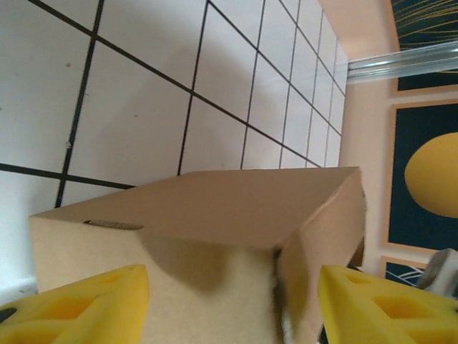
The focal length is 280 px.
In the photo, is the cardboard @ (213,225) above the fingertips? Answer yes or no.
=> Yes.
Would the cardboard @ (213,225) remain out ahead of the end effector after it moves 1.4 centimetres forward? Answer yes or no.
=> Yes.
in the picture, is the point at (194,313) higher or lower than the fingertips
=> Lower.
